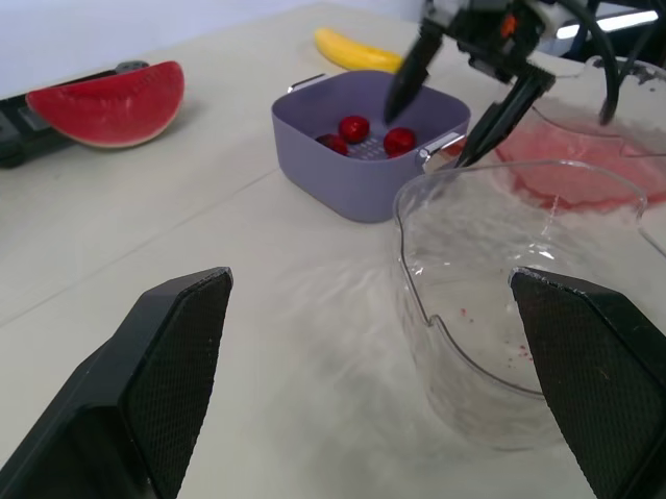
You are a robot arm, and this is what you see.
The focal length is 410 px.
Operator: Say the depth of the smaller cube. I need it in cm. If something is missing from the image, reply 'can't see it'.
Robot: can't see it
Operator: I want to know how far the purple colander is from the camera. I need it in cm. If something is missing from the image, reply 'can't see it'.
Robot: 31.2
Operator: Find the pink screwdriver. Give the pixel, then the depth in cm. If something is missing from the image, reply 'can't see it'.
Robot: can't see it
